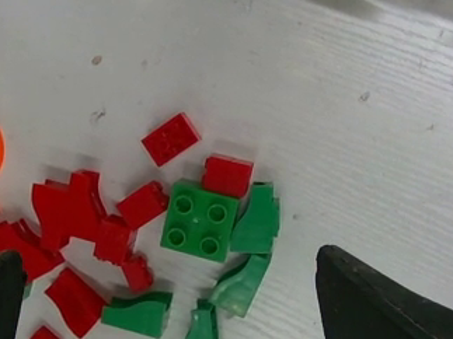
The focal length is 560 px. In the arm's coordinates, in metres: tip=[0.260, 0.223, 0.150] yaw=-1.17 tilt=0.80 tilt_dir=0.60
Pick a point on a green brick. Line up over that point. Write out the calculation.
Green brick: at (199, 216)
Going straight down, the gripper lands at: (225, 209)
Gap right in the image ≈ -0.011 m
Gap up in the image ≈ -0.004 m
Image right, in the arm's axes = (cos(yaw), sin(yaw)) = (cos(-1.17), sin(-1.17)) = (0.390, -0.921)
Image up, in the arm's axes = (-sin(yaw), cos(yaw)) = (0.921, 0.390)
Move = gap right · image right + gap up · image up = -0.011 · (0.390, -0.921) + (-0.004) · (0.921, 0.390) = (-0.008, 0.009) m
Target = tip + move = (0.260, 0.223) + (-0.008, 0.009) = (0.252, 0.232) m
Distance to move = √((-0.008)² + 0.009²) = 0.012 m
Lined up before moving (within 0.02 m)? 0.012 < 0.02, so yes
